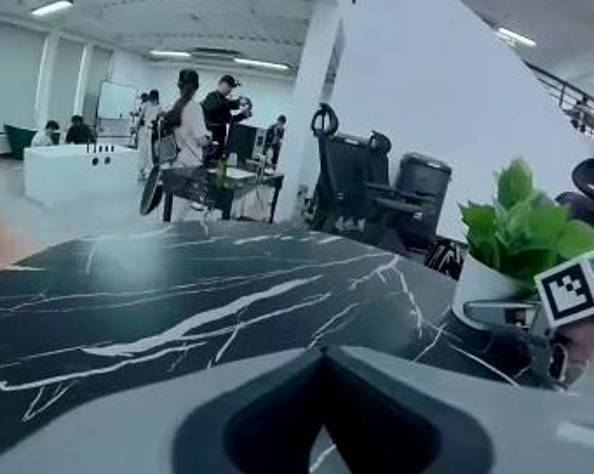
Q1. Any idea how far the plant located at (525, 239) is from point (401, 131)? Give it in metres. Roughly is fine.
A1. around 3.39 m

Q2. Under 0.5 m from the camera, point (81, 246)? Return a boolean.
A2. true

Q3. Guess how far the plant located at (525, 239) is from the lens. Give it in metres. Roughly is fine.
A3. around 0.29 m

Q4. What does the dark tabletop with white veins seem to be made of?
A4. Marble or a marble-look material

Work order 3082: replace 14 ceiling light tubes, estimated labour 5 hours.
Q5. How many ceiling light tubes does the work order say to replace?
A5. 14 tubes

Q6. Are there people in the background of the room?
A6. Yes, there are several.

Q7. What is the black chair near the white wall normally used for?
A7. Sitting on

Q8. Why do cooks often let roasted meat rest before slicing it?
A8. Resting helps the meat hold on to its juices when it is cut.

